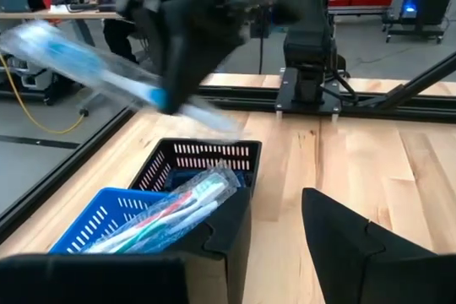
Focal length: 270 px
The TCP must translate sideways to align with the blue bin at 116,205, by 17.8 centimetres left.
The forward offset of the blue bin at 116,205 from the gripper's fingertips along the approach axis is 19.6 centimetres.
